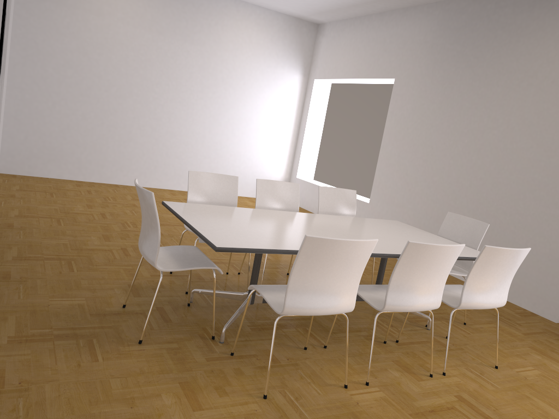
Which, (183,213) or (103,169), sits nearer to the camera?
(183,213)

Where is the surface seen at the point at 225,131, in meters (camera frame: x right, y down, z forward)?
(-0.99, -1.26, 8.94)

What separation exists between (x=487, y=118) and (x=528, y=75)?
65cm

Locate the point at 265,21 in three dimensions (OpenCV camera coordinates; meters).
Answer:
(-0.26, -3.26, 8.84)

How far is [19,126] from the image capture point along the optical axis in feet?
24.3

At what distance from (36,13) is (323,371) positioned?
686cm

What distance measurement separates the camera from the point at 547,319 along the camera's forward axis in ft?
16.2

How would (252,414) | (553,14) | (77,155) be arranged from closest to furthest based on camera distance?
(252,414) < (553,14) < (77,155)

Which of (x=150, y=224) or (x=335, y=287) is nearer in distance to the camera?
(x=335, y=287)

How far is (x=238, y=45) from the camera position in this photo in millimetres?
8702

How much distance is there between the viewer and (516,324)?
181 inches

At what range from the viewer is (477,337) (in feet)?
13.4

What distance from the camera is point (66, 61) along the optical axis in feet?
24.6

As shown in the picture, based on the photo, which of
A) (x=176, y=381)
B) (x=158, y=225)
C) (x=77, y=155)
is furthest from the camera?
(x=77, y=155)

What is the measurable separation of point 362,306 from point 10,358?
2.80 metres

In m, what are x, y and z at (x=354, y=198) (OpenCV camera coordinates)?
(0.78, -0.01, 5.07)

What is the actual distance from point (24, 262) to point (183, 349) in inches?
71.3

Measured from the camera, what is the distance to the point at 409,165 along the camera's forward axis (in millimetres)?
6868

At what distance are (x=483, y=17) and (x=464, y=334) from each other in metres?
3.99

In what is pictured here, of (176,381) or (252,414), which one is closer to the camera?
(252,414)

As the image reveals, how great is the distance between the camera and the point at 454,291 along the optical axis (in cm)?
358

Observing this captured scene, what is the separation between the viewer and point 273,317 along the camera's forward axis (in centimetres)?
373

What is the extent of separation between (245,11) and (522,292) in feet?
21.0
